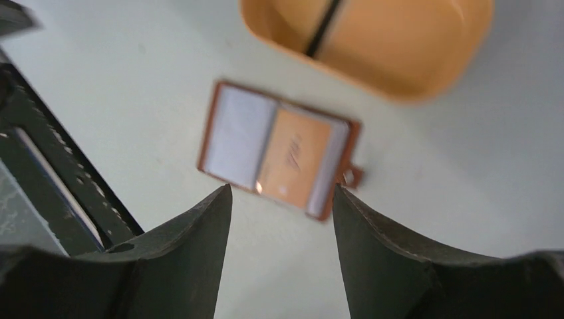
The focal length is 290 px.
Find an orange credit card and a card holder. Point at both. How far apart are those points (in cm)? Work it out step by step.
Orange credit card: at (300, 133), depth ≈ 26.9 cm
Card holder: at (279, 144), depth ≈ 27.7 cm
Difference across the image ≈ 2.2 cm
Depth difference = 27.7 - 26.9 = 0.8 cm
Straight-line distance = √(difference across the image² + depth difference²) = √(2.2² + 0.8²) = 2.3 cm
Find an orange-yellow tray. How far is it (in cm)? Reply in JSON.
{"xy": [398, 46], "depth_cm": 24.4}
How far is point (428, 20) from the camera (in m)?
0.234
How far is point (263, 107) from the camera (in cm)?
28.3
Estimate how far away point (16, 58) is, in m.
0.410
